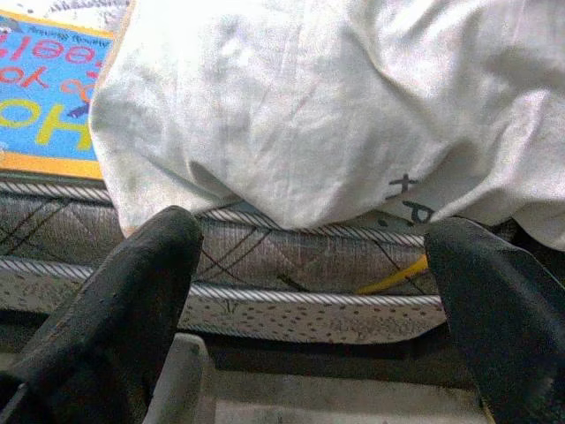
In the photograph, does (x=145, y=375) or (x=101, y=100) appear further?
(x=101, y=100)

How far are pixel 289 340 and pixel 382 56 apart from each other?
1.093ft

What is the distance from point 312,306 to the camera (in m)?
0.315

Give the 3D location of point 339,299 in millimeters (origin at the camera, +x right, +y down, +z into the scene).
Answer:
(44, 71, 284)

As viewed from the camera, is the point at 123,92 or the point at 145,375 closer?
the point at 145,375

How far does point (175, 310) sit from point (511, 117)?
0.190 m

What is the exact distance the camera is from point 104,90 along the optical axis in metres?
0.216

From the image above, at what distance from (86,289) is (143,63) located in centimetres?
17.7

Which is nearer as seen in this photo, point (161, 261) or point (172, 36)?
point (161, 261)

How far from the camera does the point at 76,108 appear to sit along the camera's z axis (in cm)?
28.0

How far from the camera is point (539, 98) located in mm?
183

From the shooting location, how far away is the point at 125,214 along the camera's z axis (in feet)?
0.720

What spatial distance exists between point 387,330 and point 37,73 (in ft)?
1.297

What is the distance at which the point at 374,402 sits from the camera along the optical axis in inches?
22.97

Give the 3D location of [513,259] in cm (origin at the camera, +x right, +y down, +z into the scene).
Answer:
(4.7, 1.0, 7.4)

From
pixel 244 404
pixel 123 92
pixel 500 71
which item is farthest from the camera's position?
pixel 244 404

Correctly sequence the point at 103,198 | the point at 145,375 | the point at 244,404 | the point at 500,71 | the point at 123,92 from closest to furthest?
the point at 145,375 → the point at 500,71 → the point at 123,92 → the point at 103,198 → the point at 244,404

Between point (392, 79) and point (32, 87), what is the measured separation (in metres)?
0.274

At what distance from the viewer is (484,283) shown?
0.251 ft

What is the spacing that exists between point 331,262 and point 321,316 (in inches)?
3.79

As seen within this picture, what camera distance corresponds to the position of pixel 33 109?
0.272 m

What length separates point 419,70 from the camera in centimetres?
17.8

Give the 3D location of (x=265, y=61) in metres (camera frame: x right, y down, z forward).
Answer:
(-0.009, -0.078, 0.189)
